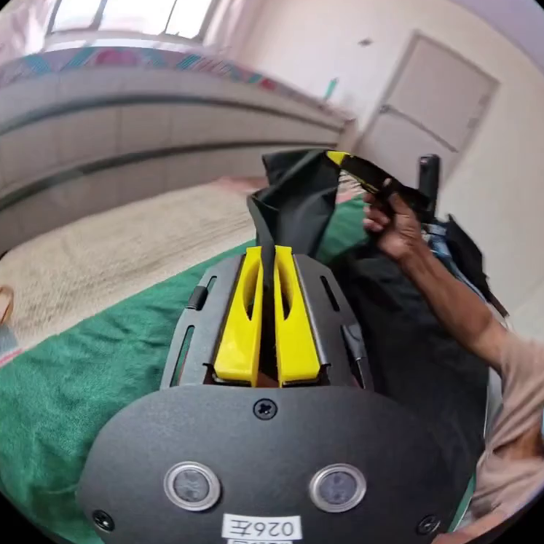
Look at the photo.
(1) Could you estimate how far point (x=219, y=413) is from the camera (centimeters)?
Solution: I'd estimate 5 centimeters.
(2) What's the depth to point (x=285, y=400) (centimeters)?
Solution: It's about 5 centimeters away.
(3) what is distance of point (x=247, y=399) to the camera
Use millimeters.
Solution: 52 millimeters or so.
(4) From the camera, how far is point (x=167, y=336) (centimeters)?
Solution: That's 30 centimeters.
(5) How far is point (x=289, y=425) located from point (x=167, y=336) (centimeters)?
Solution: Straight line: 32 centimeters.
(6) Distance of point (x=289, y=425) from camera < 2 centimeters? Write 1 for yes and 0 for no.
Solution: 0
